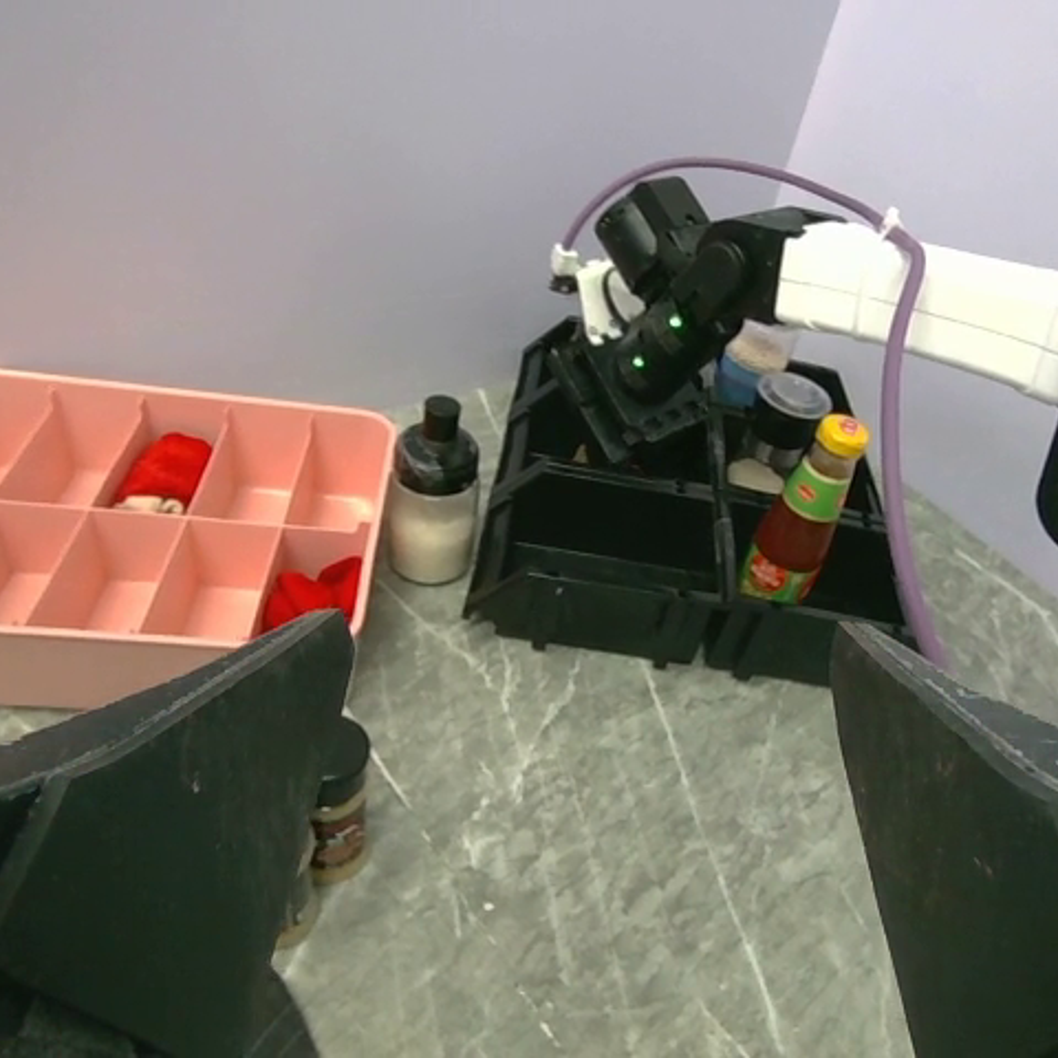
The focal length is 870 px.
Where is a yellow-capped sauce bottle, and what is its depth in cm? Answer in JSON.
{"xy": [794, 534], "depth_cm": 59.2}
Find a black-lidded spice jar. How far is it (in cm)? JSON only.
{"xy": [340, 816], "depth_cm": 43.0}
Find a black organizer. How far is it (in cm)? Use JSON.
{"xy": [653, 556], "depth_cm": 70.4}
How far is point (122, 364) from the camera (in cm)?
64.7
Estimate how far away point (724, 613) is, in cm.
60.4
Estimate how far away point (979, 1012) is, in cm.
8.7
